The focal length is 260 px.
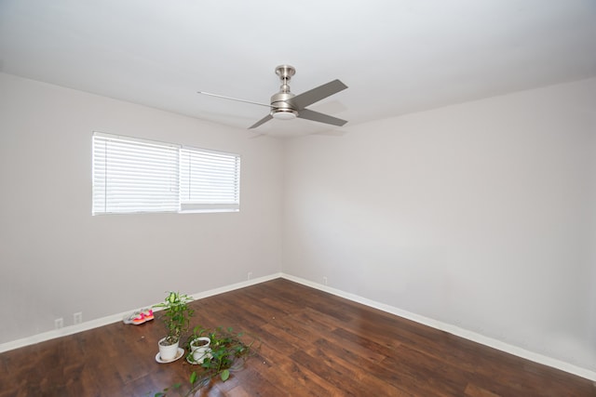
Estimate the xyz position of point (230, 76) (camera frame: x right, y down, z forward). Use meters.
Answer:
(-0.63, -1.15, 2.44)

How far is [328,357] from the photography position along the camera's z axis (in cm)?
253

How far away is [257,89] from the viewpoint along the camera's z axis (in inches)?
106

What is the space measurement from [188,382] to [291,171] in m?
3.55

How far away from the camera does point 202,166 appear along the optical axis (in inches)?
156

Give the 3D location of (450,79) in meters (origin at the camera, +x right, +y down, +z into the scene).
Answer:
(1.42, -1.11, 2.42)

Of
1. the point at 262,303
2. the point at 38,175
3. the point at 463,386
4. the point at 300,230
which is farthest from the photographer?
the point at 300,230

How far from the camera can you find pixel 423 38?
5.98 feet

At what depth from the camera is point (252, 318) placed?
3.30 metres

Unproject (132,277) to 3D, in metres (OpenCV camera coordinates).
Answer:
(-2.08, 1.00, 3.27)

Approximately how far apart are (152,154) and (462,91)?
374cm

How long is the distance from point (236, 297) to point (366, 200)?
2.47 metres

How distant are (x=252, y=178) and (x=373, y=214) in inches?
85.0

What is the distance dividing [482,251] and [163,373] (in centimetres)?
339

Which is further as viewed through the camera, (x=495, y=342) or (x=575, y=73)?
(x=495, y=342)

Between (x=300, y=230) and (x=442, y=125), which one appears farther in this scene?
(x=300, y=230)

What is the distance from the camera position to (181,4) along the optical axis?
1545mm

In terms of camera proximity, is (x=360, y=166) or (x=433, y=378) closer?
(x=433, y=378)

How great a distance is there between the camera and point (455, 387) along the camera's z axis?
2.15 m

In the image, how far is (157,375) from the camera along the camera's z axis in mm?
2215

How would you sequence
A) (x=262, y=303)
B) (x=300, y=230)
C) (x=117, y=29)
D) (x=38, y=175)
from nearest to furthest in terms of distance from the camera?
(x=117, y=29) → (x=38, y=175) → (x=262, y=303) → (x=300, y=230)

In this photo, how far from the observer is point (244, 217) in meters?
4.48

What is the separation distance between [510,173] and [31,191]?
4.91m
